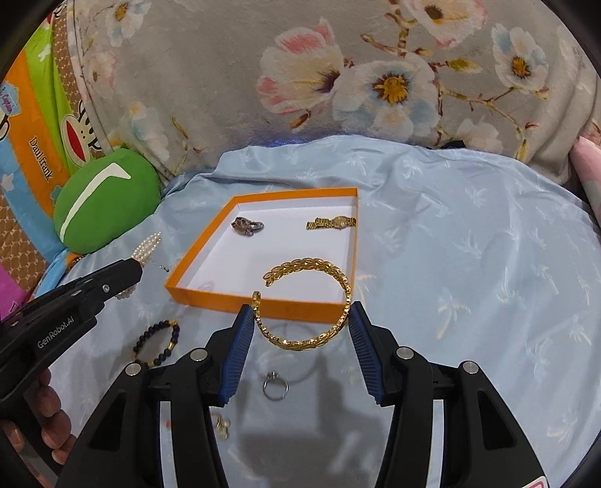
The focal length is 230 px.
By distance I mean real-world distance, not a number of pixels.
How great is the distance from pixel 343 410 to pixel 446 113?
51.6 centimetres

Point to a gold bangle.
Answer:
(308, 300)

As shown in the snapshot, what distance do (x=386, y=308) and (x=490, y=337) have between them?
0.108 meters

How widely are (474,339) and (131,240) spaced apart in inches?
22.59

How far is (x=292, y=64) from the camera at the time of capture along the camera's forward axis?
1.059 feet

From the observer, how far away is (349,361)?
0.170m

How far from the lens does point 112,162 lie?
0.451m

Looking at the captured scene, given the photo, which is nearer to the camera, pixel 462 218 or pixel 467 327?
pixel 467 327

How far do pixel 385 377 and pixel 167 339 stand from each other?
0.230 meters

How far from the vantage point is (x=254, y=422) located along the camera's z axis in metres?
0.139

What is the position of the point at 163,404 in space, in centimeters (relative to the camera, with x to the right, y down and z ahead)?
(-12.6, 13.9, 15.0)

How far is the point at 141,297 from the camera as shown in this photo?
0.869 ft

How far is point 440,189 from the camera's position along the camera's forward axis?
0.992ft

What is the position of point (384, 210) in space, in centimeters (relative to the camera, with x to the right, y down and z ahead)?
(11.9, -6.1, 31.7)

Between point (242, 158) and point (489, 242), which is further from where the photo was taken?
point (242, 158)

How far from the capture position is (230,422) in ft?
0.457

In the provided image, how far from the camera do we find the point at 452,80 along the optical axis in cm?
27.7

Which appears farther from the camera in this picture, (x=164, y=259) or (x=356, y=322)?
(x=164, y=259)
